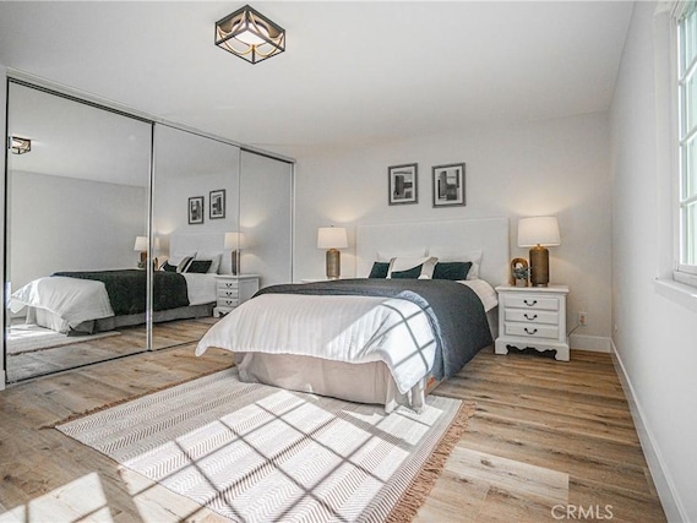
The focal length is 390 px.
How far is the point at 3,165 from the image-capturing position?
289 centimetres

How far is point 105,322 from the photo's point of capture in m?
3.59

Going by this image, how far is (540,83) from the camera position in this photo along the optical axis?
3.12 meters

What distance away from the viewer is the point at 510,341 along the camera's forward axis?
3577mm

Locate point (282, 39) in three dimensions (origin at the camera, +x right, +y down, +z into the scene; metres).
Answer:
(-0.41, -1.39, 2.43)

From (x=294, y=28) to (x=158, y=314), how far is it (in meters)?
2.96

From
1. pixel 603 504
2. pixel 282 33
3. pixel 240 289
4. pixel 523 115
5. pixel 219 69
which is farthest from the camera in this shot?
pixel 240 289

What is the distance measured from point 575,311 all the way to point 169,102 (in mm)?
4339

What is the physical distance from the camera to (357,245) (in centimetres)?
500

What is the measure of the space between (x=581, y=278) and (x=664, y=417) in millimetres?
2554

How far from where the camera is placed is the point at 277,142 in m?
4.82

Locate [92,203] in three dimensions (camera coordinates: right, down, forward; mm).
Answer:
(-2246, -506, 3476)

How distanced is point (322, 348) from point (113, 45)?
2.43 m

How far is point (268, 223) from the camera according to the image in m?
5.14

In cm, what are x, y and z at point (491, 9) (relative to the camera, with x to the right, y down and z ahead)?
(83, -145, 219)

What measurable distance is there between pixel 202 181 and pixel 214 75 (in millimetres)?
1523

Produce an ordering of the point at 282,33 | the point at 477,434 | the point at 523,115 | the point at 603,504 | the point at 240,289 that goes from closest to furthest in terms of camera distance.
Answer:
1. the point at 603,504
2. the point at 477,434
3. the point at 282,33
4. the point at 523,115
5. the point at 240,289

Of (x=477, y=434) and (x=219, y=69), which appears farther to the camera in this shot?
(x=219, y=69)

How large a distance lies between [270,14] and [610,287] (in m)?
3.68

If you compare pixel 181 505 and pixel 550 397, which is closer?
pixel 181 505

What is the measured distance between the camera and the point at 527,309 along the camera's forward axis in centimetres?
350

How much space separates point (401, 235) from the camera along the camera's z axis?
463 centimetres

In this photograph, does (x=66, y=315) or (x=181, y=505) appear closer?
(x=181, y=505)
